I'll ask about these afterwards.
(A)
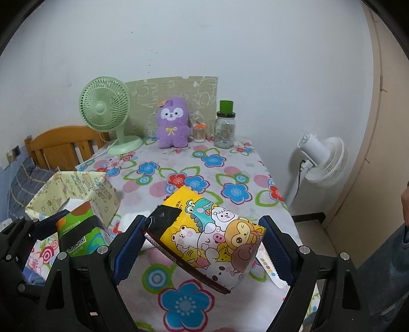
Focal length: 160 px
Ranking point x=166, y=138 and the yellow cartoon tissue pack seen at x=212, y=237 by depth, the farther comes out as point x=166, y=138.
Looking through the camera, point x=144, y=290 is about 188 mm away.
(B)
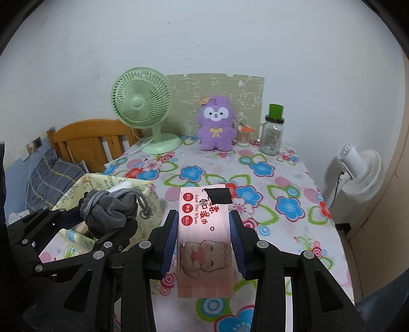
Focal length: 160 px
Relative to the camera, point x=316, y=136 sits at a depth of 589 mm.
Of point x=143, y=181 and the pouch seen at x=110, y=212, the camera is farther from point x=143, y=181.
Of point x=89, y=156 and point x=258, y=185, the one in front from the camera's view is point x=258, y=185.
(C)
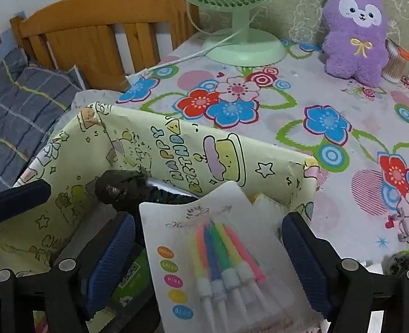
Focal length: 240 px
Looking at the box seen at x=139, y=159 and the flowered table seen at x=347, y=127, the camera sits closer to the box.
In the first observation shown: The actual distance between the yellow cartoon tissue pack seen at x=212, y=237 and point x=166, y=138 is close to 550 mm.
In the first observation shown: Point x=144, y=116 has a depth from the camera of 672 mm.
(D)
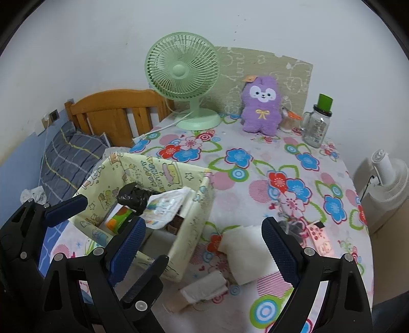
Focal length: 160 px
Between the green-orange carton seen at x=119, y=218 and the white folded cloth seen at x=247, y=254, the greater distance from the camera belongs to the green-orange carton.
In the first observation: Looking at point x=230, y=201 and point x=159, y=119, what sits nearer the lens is point x=230, y=201.
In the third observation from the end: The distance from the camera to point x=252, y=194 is 382 mm.
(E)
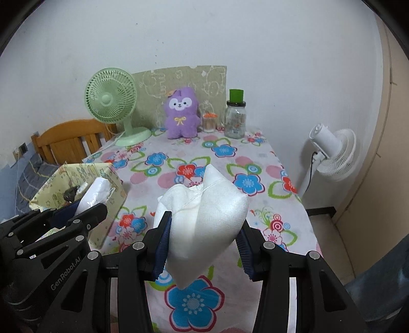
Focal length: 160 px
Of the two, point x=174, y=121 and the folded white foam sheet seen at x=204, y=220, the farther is point x=174, y=121.
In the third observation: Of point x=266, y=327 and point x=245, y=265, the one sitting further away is point x=245, y=265.
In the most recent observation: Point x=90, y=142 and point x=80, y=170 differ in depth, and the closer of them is point x=80, y=170.
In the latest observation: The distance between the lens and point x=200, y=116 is 640 mm.
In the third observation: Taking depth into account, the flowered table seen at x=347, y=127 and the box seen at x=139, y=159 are 278 mm apart.
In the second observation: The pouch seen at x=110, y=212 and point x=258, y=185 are 372 mm apart.
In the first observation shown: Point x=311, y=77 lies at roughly 524 mm from the camera.
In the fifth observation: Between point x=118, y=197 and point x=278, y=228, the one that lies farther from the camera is point x=118, y=197.
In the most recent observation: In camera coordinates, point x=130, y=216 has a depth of 298 mm.
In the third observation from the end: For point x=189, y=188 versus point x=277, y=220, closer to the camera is point x=277, y=220.
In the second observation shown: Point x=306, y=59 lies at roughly 405 mm from the camera.
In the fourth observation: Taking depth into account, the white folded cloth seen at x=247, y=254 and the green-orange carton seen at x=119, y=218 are 215 mm apart.
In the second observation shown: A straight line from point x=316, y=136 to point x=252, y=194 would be 517 mm long.
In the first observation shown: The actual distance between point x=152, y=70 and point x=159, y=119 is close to 237 mm.
